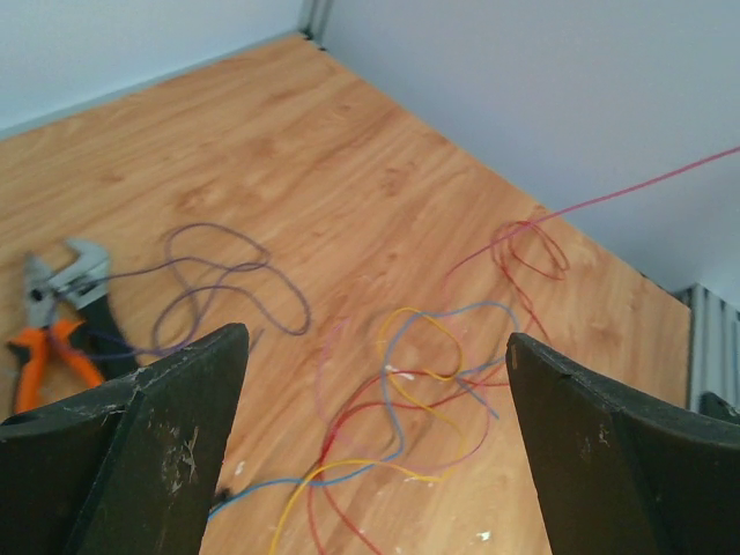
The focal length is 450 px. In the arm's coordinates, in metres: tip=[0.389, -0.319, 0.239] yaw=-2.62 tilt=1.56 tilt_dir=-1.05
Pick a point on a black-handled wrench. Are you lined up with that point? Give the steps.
Black-handled wrench: pixel (81, 283)
Going straight down, the gripper lands at: (283, 499)
Offset right in the picture ≈ -0.178 m
Offset up in the picture ≈ 0.129 m
Picture right, in the arm's axes = (cos(yaw), sin(yaw)) = (cos(-2.62), sin(-2.62)) = (-0.867, -0.498)
Picture up, in the arm's axes = (-sin(yaw), cos(yaw)) = (0.498, -0.867)
Move = offset right × picture right + offset up × picture up = -0.178 × (-0.867, -0.498) + 0.129 × (0.498, -0.867) = (0.219, -0.023) m
Goal = tip + move = (0.389, -0.319) + (0.219, -0.023) = (0.608, -0.342) m
Length of the move = √(0.219² + (-0.023)²) = 0.220 m
Lined up (within 0.02 m)? 0.220 ≥ 0.02, so no
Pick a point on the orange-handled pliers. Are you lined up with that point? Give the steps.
Orange-handled pliers: pixel (47, 330)
Going straight down, the gripper lands at: (283, 499)
Offset right in the picture ≈ -0.180 m
Offset up in the picture ≈ 0.083 m
Picture right, in the arm's axes = (cos(yaw), sin(yaw)) = (cos(-2.62), sin(-2.62)) = (-0.867, -0.498)
Picture up, in the arm's axes = (-sin(yaw), cos(yaw)) = (0.498, -0.867)
Move = offset right × picture right + offset up × picture up = -0.180 × (-0.867, -0.498) + 0.083 × (0.498, -0.867) = (0.197, 0.018) m
Goal = tip + move = (0.389, -0.319) + (0.197, 0.018) = (0.586, -0.301) m
Length of the move = √(0.197² + 0.018²) = 0.198 m
Lined up (within 0.02 m)? 0.198 ≥ 0.02, so no
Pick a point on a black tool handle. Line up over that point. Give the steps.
Black tool handle: pixel (106, 338)
Going straight down, the gripper lands at: (283, 499)
Offset right in the picture ≈ -0.146 m
Offset up in the picture ≈ 0.090 m
Picture right, in the arm's axes = (cos(yaw), sin(yaw)) = (cos(-2.62), sin(-2.62)) = (-0.867, -0.498)
Picture up, in the arm's axes = (-sin(yaw), cos(yaw)) = (0.498, -0.867)
Move = offset right × picture right + offset up × picture up = -0.146 × (-0.867, -0.498) + 0.090 × (0.498, -0.867) = (0.171, -0.005) m
Goal = tip + move = (0.389, -0.319) + (0.171, -0.005) = (0.560, -0.324) m
Length of the move = √(0.171² + (-0.005)²) = 0.171 m
Already lined up (within 0.02 m)? 0.171 ≥ 0.02, so no
